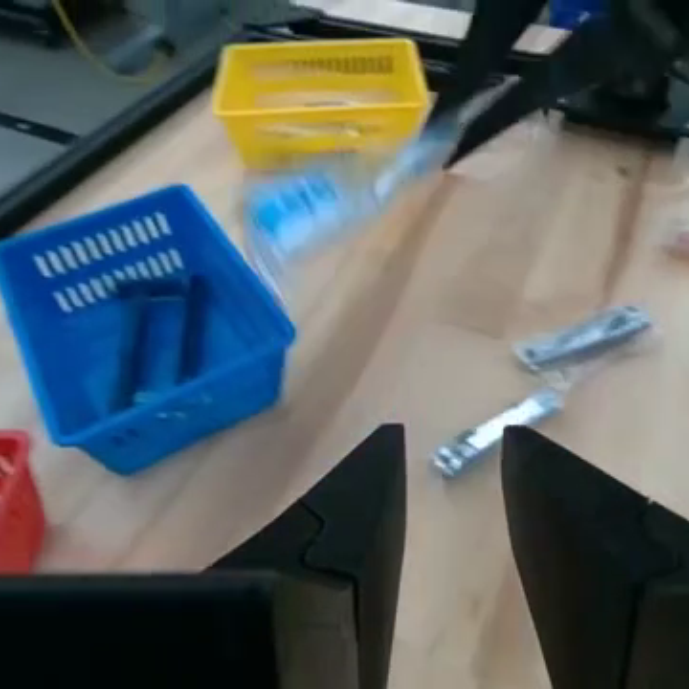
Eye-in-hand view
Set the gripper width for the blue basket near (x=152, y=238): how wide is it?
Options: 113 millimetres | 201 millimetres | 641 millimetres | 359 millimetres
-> 113 millimetres
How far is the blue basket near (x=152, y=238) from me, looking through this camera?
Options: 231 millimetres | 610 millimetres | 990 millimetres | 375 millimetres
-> 375 millimetres
